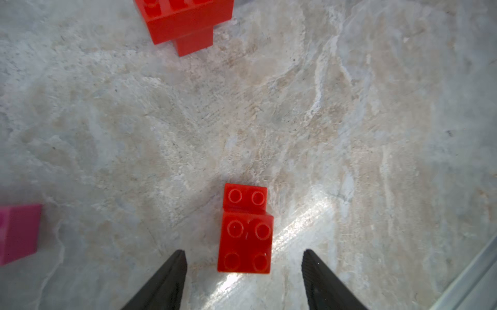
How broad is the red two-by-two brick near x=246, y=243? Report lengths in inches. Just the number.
1.2
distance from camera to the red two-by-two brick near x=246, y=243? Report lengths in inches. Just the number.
4.0
